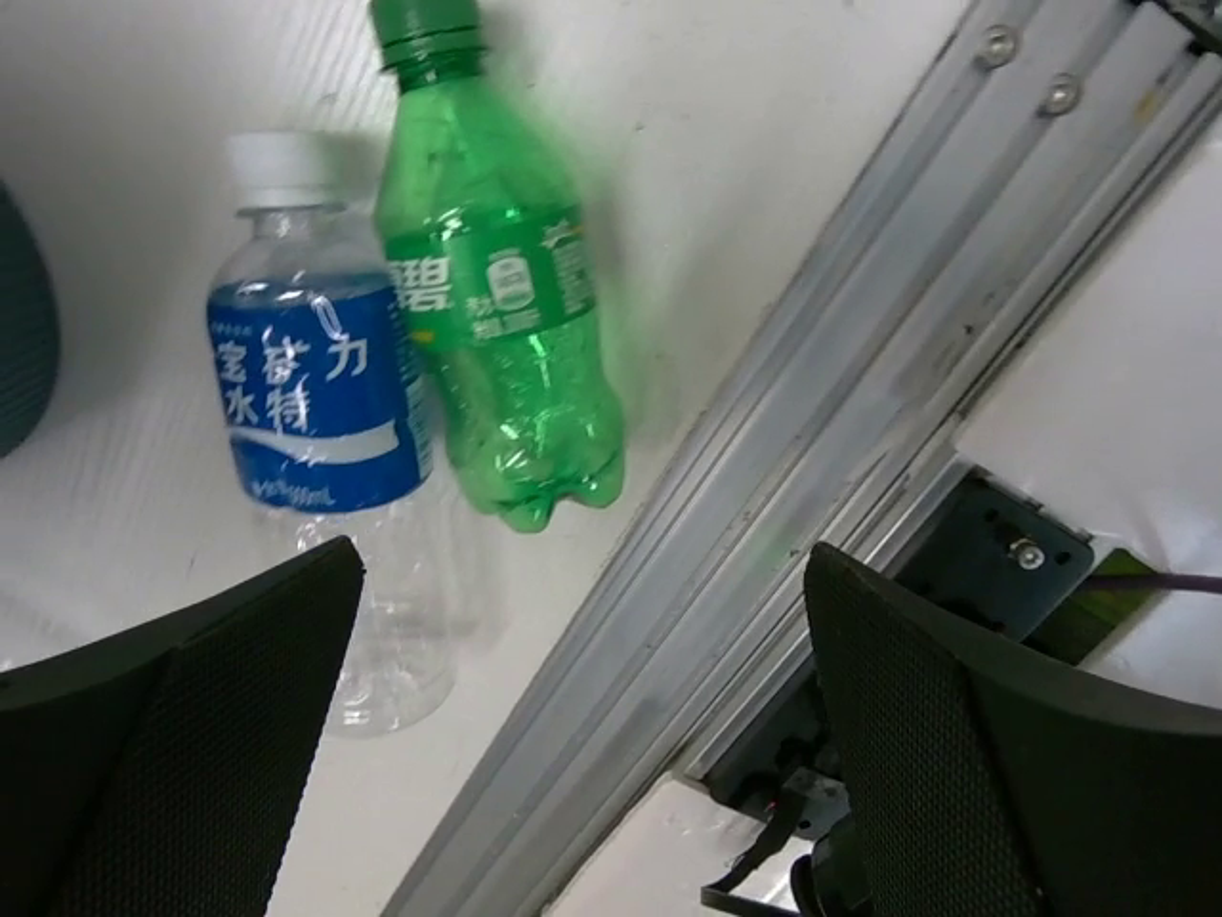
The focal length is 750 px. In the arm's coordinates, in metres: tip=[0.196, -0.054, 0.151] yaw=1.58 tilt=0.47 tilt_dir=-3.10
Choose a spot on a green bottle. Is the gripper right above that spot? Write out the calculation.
Green bottle: pixel (493, 325)
Spot straight below the gripper: (598, 388)
Error right in the image: about -0.029 m
Error up in the image: about 0.026 m
Image right, in the arm's axes = (cos(yaw), sin(yaw)) = (cos(1.58), sin(1.58)) = (-0.009, 1.000)
Image up, in the arm's axes = (-sin(yaw), cos(yaw)) = (-1.000, -0.009)
Move = error right * image right + error up * image up = -0.029 * (-0.009, 1.000) + 0.026 * (-1.000, -0.009) = (-0.026, -0.029) m
New position = tip + move = (0.196, -0.054) + (-0.026, -0.029) = (0.170, -0.083) m
Length of the move = sqrt((-0.026)^2 + (-0.029)^2) = 0.039 m
Lined up (within 0.02 m)? 0.039 >= 0.02, so no
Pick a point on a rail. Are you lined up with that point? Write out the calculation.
Rail: pixel (802, 440)
Spot straight below the gripper: (598, 388)
Error right in the image: about 0.084 m
Error up in the image: about -0.040 m
Image right, in the arm's axes = (cos(yaw), sin(yaw)) = (cos(1.58), sin(1.58)) = (-0.009, 1.000)
Image up, in the arm's axes = (-sin(yaw), cos(yaw)) = (-1.000, -0.009)
Move = error right * image right + error up * image up = 0.084 * (-0.009, 1.000) + (-0.040) * (-1.000, -0.009) = (0.039, 0.084) m
New position = tip + move = (0.196, -0.054) + (0.039, 0.084) = (0.235, 0.030) m
Length of the move = sqrt(0.039^2 + 0.084^2) = 0.093 m
Lined up (within 0.02 m)? 0.093 >= 0.02, so no
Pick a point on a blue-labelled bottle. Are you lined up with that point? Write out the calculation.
Blue-labelled bottle: pixel (316, 411)
Spot straight below the gripper: (598, 388)
Error right in the image: about -0.084 m
Error up in the image: about 0.001 m
Image right, in the arm's axes = (cos(yaw), sin(yaw)) = (cos(1.58), sin(1.58)) = (-0.009, 1.000)
Image up, in the arm's axes = (-sin(yaw), cos(yaw)) = (-1.000, -0.009)
Move = error right * image right + error up * image up = -0.084 * (-0.009, 1.000) + 0.001 * (-1.000, -0.009) = (0.000, -0.084) m
New position = tip + move = (0.196, -0.054) + (0.000, -0.084) = (0.196, -0.138) m
Length of the move = sqrt(0.000^2 + (-0.084)^2) = 0.084 m
Lined up (within 0.02 m)? 0.084 >= 0.02, so no
